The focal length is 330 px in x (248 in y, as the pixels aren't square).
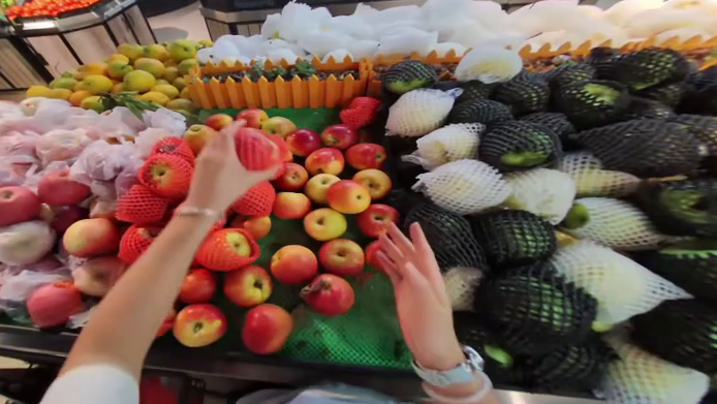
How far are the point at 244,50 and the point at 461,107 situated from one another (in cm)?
64.0

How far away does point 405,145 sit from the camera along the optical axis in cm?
61.6

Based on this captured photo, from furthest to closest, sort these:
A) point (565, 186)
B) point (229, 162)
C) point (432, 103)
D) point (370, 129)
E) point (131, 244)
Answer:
point (370, 129), point (432, 103), point (565, 186), point (131, 244), point (229, 162)

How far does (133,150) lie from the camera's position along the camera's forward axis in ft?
1.576

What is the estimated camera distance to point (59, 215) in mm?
468

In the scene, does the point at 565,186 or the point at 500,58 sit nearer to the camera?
the point at 565,186

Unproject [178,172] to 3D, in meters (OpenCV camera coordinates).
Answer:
(-0.271, -0.057, 0.441)

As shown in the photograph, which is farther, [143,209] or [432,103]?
[432,103]

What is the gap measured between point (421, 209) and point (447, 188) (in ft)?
0.175

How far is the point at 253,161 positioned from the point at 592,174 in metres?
0.464

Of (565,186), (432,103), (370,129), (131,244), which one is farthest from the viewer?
(370,129)

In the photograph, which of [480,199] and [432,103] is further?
[432,103]

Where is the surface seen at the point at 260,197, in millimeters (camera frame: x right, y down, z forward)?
(-154, -9, 493)

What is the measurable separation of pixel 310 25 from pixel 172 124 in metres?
0.562

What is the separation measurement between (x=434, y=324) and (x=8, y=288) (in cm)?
58.4

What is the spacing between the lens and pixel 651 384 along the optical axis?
1.543 feet

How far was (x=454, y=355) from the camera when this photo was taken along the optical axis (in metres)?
0.350

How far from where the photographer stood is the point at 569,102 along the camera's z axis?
590mm

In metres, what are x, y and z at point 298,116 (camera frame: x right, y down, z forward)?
(-0.135, -0.261, 0.720)

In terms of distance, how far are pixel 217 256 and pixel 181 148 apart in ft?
0.843

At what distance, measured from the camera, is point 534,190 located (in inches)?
19.91

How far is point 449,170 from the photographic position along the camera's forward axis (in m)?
0.516

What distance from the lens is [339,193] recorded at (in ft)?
1.698
